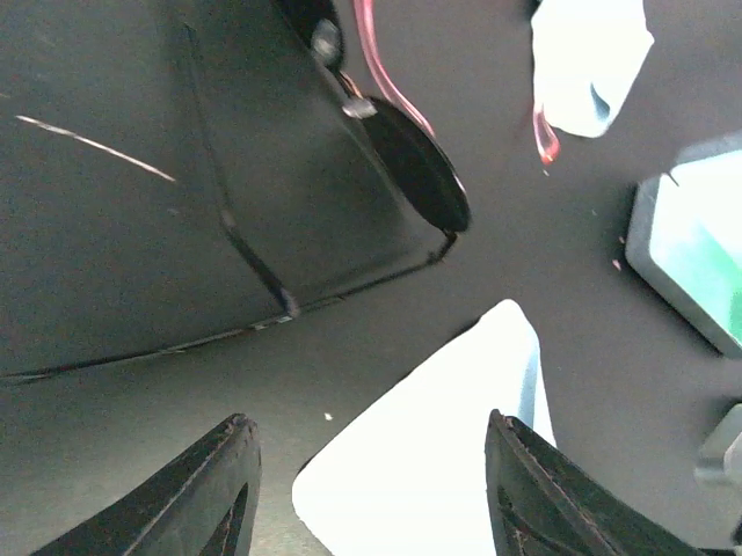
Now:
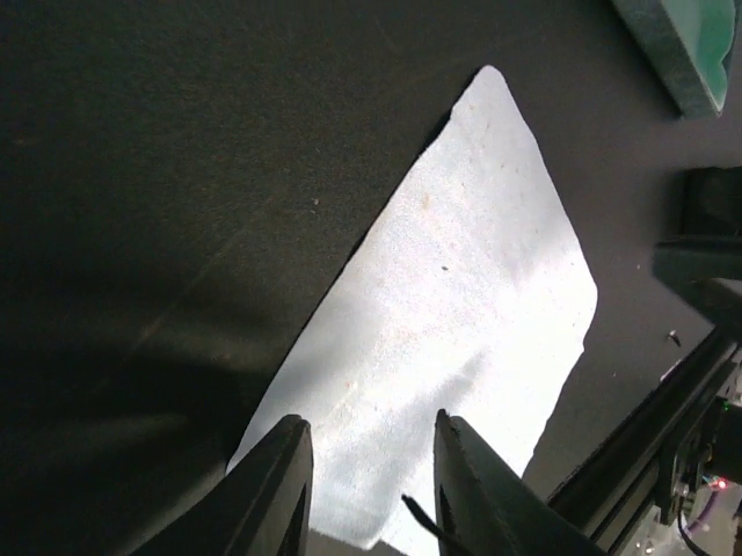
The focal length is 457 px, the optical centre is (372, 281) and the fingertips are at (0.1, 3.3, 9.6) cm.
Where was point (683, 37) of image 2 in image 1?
[713, 316]
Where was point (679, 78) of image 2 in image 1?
[711, 331]
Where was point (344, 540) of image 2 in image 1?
out of view
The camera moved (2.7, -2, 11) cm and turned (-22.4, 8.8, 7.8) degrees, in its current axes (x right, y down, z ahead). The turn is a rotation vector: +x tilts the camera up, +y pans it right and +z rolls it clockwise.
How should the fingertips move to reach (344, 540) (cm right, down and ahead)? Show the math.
Same point in image 1: out of view, so can't triangulate
Depth ~ 12.4 cm
Right of the camera = (x - centre x) * depth / focal length = (344 - 372) * 12.4 / 457 = -0.8 cm
Down from the camera = (y - centre y) * depth / focal length = (540 - 281) * 12.4 / 457 = 7.0 cm
From the fingertips = (right, down, depth) - fingertips = (-0.8, 7.0, 12.4) - (0.1, 3.3, 9.6) = (-0.9, 3.7, 2.8) cm
Would the fingertips close on that exact spot? no
